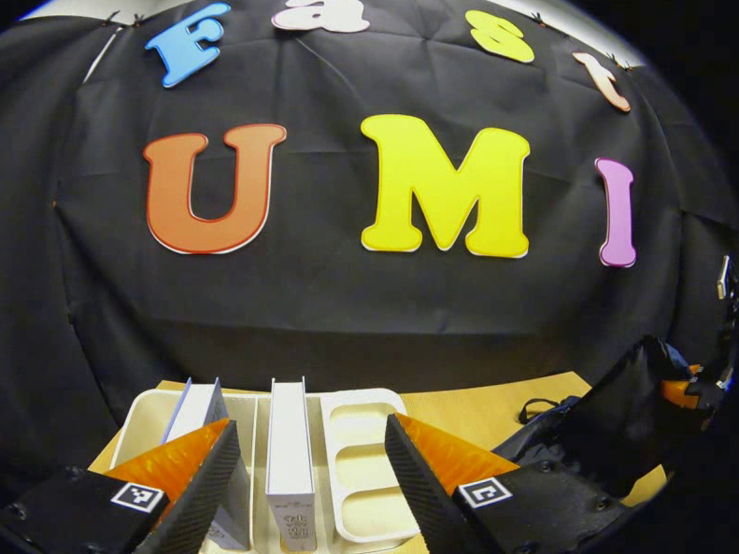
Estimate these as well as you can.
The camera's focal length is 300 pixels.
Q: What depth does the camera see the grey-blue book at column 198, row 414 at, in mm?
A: 204 mm
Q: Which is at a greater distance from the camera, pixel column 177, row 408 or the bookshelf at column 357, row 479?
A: the bookshelf at column 357, row 479
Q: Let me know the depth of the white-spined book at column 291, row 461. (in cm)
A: 16.9 cm
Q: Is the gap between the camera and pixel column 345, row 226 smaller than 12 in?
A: no
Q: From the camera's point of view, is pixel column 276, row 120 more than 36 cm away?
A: yes
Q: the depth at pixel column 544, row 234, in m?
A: 0.556 m
